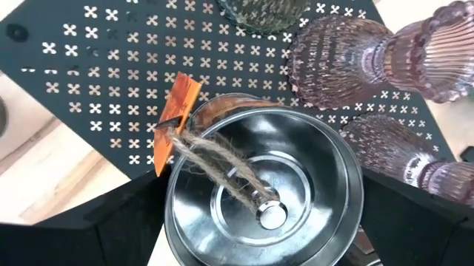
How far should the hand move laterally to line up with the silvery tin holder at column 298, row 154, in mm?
Something like 13 millimetres to the right.

